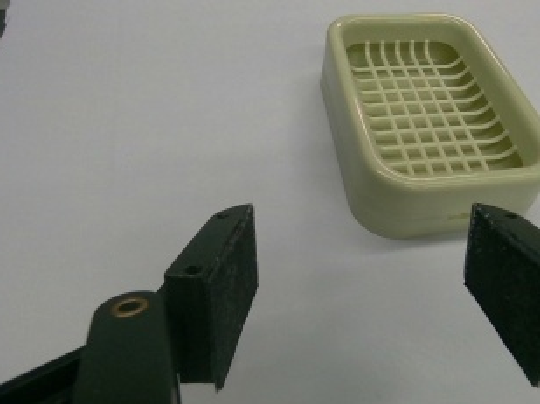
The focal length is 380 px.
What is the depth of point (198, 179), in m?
0.177
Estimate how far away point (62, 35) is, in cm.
23.3
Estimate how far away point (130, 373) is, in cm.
5.2
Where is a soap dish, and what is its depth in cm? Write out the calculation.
Pixel: (444, 142)
Endpoints: (335, 139), (524, 95)
Apparent size = √((524 - 335)² + (139 - 95)²) = 194 px
True size ≈ 9.0 cm
Depth = focal length × true size / apparent size = 380 × 9.0 / 194 = 17.6 cm
